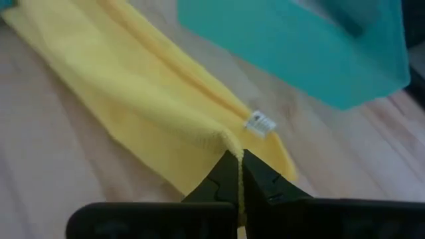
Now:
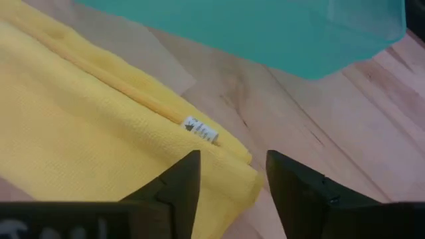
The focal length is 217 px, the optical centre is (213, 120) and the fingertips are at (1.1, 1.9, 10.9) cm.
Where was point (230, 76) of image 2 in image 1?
[285, 98]
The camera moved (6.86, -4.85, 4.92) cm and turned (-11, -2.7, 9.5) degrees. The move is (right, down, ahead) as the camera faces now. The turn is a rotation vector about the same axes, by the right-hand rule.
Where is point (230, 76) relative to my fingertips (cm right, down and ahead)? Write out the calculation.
Match in image 1: (285, 98)
Lens distortion: small
Corrected for the turn = (285, 98) rotated by (11, 2.7, -9.5) degrees = (292, 40)
Disparity in x = 292 - 230 = 62 px
Pixels from centre = 292 - 213 = 79 px
Depth = (focal length * move right - pixels from centre * move ahead) / disparity = (217 * 6.86 - 79 * 4.92) / 62 = (1488.62 - 388.68) / 62 = 1099.94 / 62 = 17.7 cm
Right of the camera = (x - centre x) * depth / focal length = (230 - 213) * 17.7 / 217 = 1.4 cm
Down from the camera = (y - centre y) * depth / focal length = (76 - 120) * 17.7 / 217 = -3.6 cm
Offset = (right, down, depth) - fingertips = (1.4, -3.6, 17.7) - (1.1, 1.9, 10.9) = (0.3, -5.5, 6.8) cm
If I closed now, would that point be between the fingertips? no
